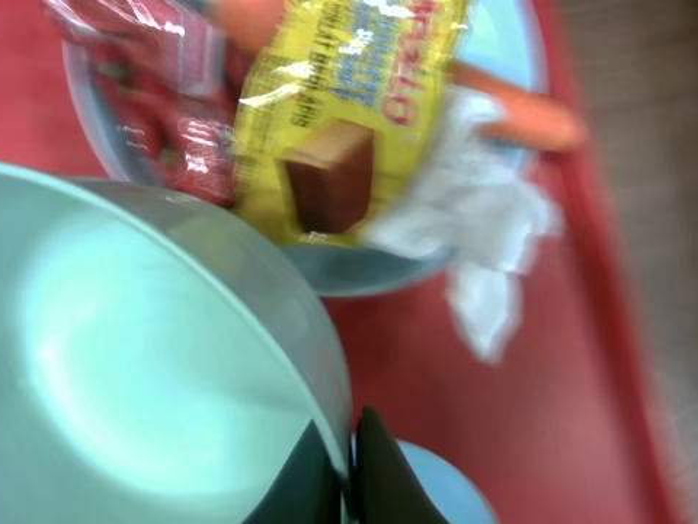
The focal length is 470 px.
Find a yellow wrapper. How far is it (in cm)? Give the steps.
Position in the image: (346, 82)
Opposite edges: (245, 87), (430, 138)
Apparent span = √((430 - 245)² + (138 - 87)²) = 192 px
Physical span ≈ 5.7 cm
Distance = focal length × physical span / apparent span = 470 × 5.7 / 192 = 14.0 cm
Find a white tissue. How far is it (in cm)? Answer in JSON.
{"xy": [473, 211], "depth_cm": 16.3}
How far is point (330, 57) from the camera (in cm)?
13.4
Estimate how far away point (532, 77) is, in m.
0.21
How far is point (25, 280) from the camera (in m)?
0.12
